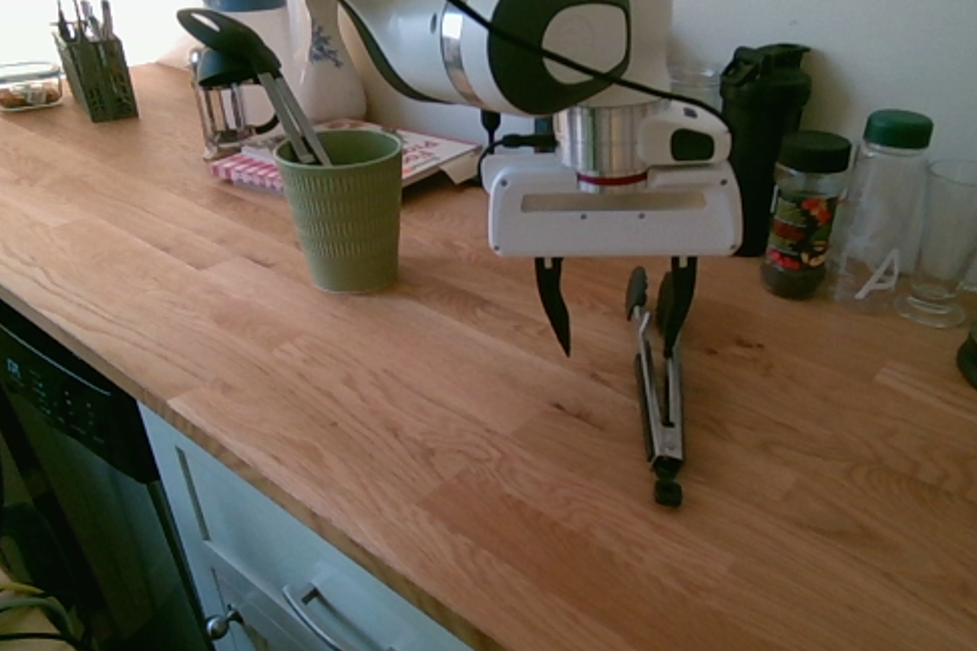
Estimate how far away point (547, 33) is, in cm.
46.1
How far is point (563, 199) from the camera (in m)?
0.612
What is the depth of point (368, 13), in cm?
52.4
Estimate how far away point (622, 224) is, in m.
0.611
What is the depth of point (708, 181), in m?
0.581
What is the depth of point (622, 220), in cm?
61.0
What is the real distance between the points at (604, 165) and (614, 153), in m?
0.011
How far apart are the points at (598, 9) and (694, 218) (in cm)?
18.5
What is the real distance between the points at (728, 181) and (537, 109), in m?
0.167
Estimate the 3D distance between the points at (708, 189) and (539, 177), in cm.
12.7
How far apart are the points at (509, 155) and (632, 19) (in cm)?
14.4
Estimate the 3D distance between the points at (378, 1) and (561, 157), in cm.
16.5
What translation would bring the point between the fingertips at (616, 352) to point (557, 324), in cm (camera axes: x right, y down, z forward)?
-5.1, -2.4, -1.7
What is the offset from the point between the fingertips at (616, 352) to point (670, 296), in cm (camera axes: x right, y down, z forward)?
3.9, -4.7, -4.5
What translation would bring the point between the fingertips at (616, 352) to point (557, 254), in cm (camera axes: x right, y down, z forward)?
-5.3, -8.0, -5.4
